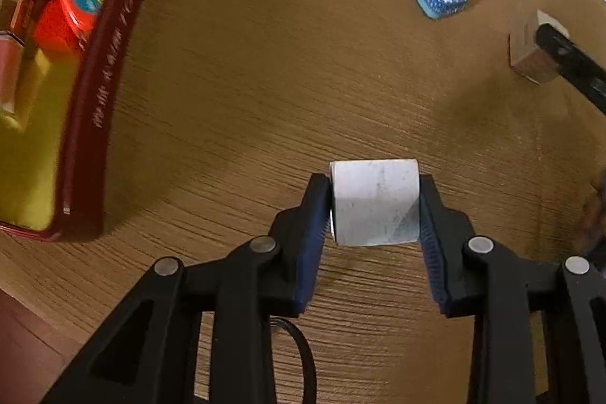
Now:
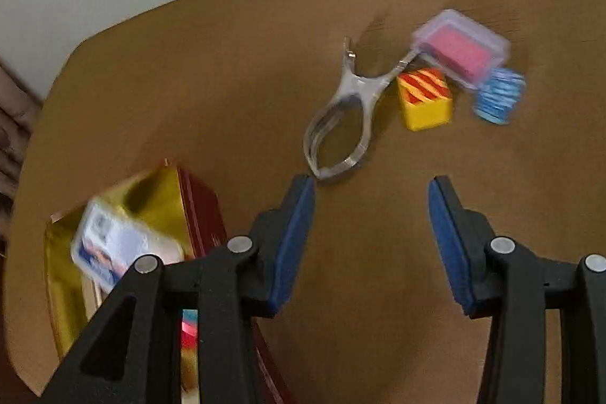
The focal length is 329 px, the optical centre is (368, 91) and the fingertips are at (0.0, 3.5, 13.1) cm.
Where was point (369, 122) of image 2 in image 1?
out of view
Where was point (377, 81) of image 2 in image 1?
out of view
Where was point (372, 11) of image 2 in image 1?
out of view
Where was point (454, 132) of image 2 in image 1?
[390, 0]
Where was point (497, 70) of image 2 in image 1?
out of view
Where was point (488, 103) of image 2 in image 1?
out of view
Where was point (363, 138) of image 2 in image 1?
out of view
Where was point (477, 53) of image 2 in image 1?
out of view
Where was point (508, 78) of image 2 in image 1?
out of view
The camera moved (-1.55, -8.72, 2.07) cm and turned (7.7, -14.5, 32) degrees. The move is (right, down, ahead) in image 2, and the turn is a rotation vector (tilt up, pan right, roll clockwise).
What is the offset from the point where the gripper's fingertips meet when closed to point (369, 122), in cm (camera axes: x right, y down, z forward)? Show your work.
In image 1: out of view, so can't triangulate
Estimated depth ≈ 24.2 cm
Right of the camera = (x - centre x) * depth / focal length = (369 - 368) * 24.2 / 329 = 0.1 cm
Down from the camera = (y - centre y) * depth / focal length = (122 - 91) * 24.2 / 329 = 2.3 cm
From the fingertips = (right, down, depth) - fingertips = (0.1, 2.3, 24.2) - (0.0, 3.5, 13.1) = (0.1, -1.2, 11.1) cm
Between the fingers? no
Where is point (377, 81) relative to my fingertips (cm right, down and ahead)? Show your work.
In image 1: out of view, so can't triangulate
Estimated depth ≈ 25.1 cm
Right of the camera = (x - centre x) * depth / focal length = (377 - 368) * 25.1 / 329 = 0.7 cm
Down from the camera = (y - centre y) * depth / focal length = (81 - 91) * 25.1 / 329 = -0.8 cm
From the fingertips = (right, down, depth) - fingertips = (0.7, -0.8, 25.1) - (0.0, 3.5, 13.1) = (0.7, -4.3, 12.0) cm
Between the fingers? no
